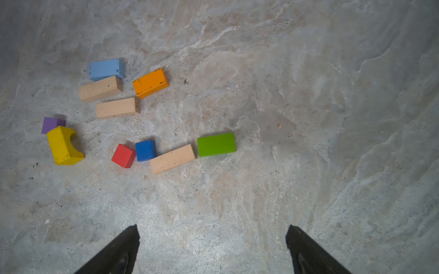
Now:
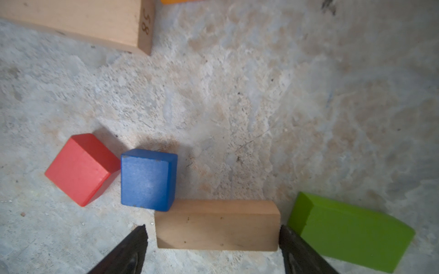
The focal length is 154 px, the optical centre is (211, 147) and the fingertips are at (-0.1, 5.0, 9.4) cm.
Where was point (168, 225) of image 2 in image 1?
[155, 163]
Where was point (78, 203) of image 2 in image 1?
[124, 167]
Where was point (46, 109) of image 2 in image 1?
[108, 142]
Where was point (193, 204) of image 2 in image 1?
[163, 155]
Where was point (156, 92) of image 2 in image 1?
[143, 123]
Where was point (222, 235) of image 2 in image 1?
[174, 160]
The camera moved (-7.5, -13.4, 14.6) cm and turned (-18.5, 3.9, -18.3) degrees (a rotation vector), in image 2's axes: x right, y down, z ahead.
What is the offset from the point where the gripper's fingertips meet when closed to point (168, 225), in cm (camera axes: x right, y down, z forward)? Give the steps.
In image 1: (155, 163)
Lens distortion: small
With the camera's turn undone = (155, 163) rotated by (18.5, -3.9, 18.3) degrees = (146, 91)
Disparity in y = 91 - 225 = -134 px
Pixels from centre = 91 - 147 = -56 px
Depth = (focal length * move down - pixels from centre * move ahead) / disparity = (154 * (-13.4) - (-56) * 14.6) / (-134) = (-2063.6 - (-817.6)) / (-134) = -1246 / (-134) = 9.3 cm
Right of the camera: about -2.6 cm
Down from the camera: about 4.4 cm
Offset = (right, down, depth) - fingertips = (-2.6, 4.4, 9.3) - (-0.1, 5.0, 9.4) = (-2.5, -0.6, -0.1) cm
Is that point where the fingertips would close? maybe
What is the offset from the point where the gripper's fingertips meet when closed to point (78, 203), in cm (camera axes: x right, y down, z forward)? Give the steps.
In image 1: (124, 167)
Lens distortion: small
With the camera's turn undone = (124, 167) rotated by (18.5, -3.9, 18.3) degrees = (112, 84)
Disparity in y = 84 - 203 = -119 px
Pixels from centre = 84 - 147 = -63 px
Depth = (focal length * move down - pixels from centre * move ahead) / disparity = (154 * (-13.4) - (-63) * 14.6) / (-119) = (-2063.6 - (-919.8)) / (-119) = -1143.8 / (-119) = 9.6 cm
Right of the camera: about -8.3 cm
Down from the camera: about 3.2 cm
Offset = (right, down, depth) - fingertips = (-8.3, 3.2, 9.6) - (-0.1, 5.0, 9.4) = (-8.2, -1.8, 0.2) cm
Is that point where the fingertips would close? no
